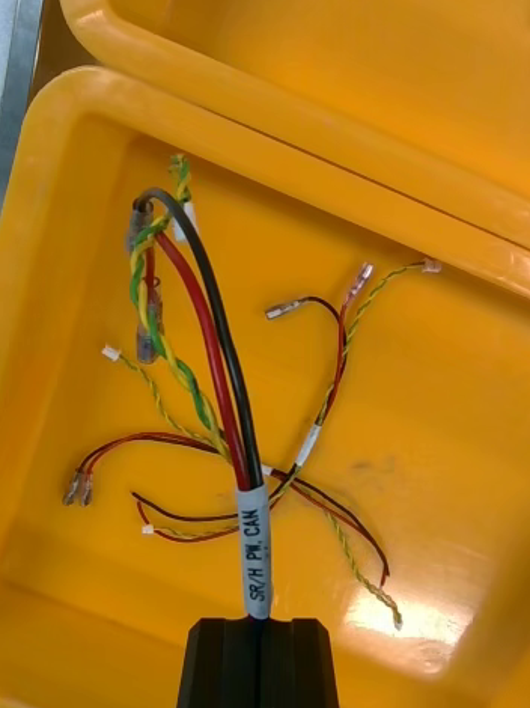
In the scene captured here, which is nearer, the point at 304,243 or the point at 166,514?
the point at 304,243

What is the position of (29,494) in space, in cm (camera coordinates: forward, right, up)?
(32.4, -12.9, -7.7)

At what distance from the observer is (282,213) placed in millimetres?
269

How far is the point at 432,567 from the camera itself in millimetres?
323

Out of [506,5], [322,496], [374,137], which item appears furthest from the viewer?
[322,496]

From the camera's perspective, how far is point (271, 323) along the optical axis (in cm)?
28.5

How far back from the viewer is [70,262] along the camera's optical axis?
259mm

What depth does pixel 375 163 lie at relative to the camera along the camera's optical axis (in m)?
0.199

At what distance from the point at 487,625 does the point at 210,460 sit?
183 mm

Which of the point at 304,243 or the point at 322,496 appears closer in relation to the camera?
the point at 304,243

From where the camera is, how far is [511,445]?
0.298 metres

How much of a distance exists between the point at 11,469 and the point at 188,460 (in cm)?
9.0

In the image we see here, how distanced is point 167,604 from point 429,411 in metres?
0.185

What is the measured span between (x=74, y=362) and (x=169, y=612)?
15.7 cm

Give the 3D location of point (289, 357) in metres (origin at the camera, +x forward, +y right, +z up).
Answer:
(0.289, 0.012, -0.002)

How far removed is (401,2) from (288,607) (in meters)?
0.305

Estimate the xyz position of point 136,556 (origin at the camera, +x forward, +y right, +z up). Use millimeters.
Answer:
(332, -72, -113)

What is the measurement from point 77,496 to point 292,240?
0.177m

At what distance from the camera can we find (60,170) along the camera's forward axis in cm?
20.7

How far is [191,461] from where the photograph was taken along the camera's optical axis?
0.311 m

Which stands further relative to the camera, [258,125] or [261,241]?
[261,241]

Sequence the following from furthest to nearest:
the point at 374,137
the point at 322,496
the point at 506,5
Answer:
1. the point at 322,496
2. the point at 506,5
3. the point at 374,137

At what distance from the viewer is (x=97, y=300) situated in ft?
0.943
